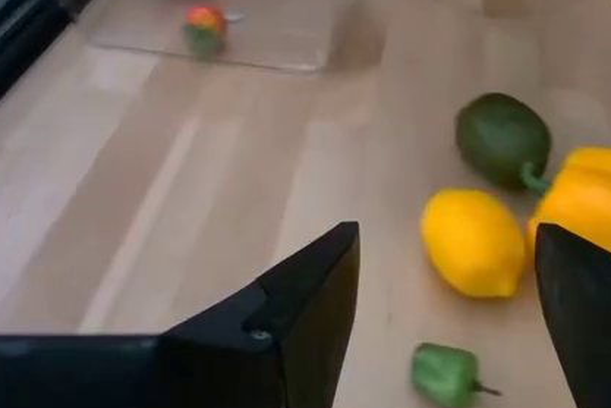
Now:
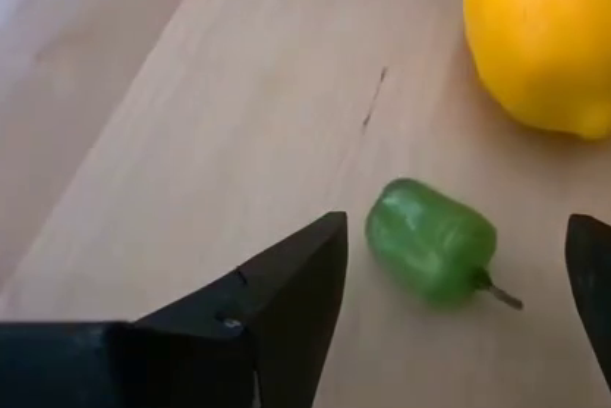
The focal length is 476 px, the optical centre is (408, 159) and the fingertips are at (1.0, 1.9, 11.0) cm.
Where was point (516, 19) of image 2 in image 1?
[456, 247]
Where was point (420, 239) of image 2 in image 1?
[442, 371]
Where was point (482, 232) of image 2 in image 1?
[471, 359]
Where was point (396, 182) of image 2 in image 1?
[419, 346]
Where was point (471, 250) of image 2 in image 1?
[467, 370]
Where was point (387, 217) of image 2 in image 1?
[421, 366]
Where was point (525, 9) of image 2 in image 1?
[459, 242]
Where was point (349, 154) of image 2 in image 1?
[386, 338]
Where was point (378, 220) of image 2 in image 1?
[417, 369]
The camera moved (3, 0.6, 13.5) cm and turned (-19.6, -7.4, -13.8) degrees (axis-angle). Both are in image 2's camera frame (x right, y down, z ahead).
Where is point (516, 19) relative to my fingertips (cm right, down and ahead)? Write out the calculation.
In image 1: (456, 247)
Lens distortion: small
Corrected for the turn = (456, 247) rotated by (19.6, 7.4, 13.8) degrees = (516, 101)
Shift in y = 101 − 19 = 82 px
Pixels from centre = 101 − 159 = -58 px
Depth = (focal length × move down − pixels from centre × move ahead) ÷ shift = (476 × 0.6 − (-58) × 13.5) ÷ 82 = (285.6 − (-783)) ÷ 82 = 1068.6 ÷ 82 = 13.0 cm
Right of the camera = (x − centre x) × depth ÷ focal length = (516 − 408) × 13.0 ÷ 476 = 2.9 cm
Down from the camera = (y − centre y) × depth ÷ focal length = (19 − 159) × 13.0 ÷ 476 = -3.8 cm
Offset = (right, down, depth) − fingertips = (2.9, -3.8, 13.0) − (1.0, 1.9, 11.0) = (1.9, -5.7, 2.0) cm
Would the fingertips close on that exact spot? no
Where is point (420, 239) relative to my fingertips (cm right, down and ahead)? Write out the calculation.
In image 1: (442, 371)
Lens distortion: small
Corrected for the turn = (442, 371) rotated by (19.6, 7.4, 13.8) degrees = (470, 207)
Shift in x = 470 − 420 = 50 px
Pixels from centre = 470 − 408 = 62 px
Depth = (focal length × move right − pixels from centre × move ahead) ÷ shift = (476 × 3 − 62 × 13.5) ÷ 50 = (1428 − 837) ÷ 50 = 591 ÷ 50 = 11.8 cm
Right of the camera = (x − centre x) × depth ÷ focal length = (420 − 408) × 11.8 ÷ 476 = 0.3 cm
Down from the camera = (y − centre y) × depth ÷ focal length = (239 − 159) × 11.8 ÷ 476 = 2.0 cm
Offset = (right, down, depth) − fingertips = (0.3, 2.0, 11.8) − (1.0, 1.9, 11.0) = (-0.7, 0.1, 0.8) cm
Would the fingertips close on that exact spot? maybe
